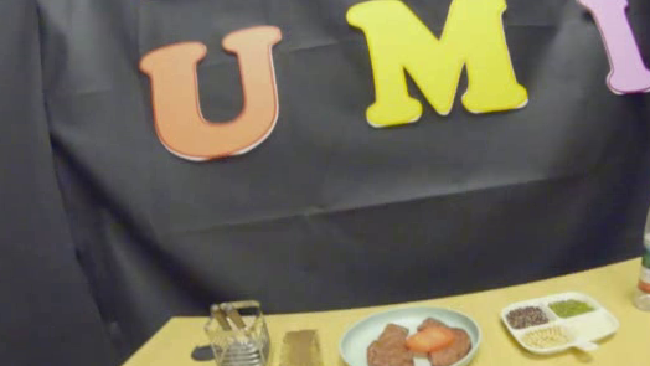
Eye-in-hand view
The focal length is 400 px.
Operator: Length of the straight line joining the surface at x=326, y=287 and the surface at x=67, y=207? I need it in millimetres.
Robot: 644 mm
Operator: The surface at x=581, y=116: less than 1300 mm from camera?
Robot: Yes
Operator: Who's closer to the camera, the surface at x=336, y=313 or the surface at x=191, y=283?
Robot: The surface at x=336, y=313
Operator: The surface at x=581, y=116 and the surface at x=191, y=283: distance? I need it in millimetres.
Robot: 1009 mm
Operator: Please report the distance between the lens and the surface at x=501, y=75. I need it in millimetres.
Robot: 788 mm
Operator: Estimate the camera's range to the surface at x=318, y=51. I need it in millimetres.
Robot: 812 mm
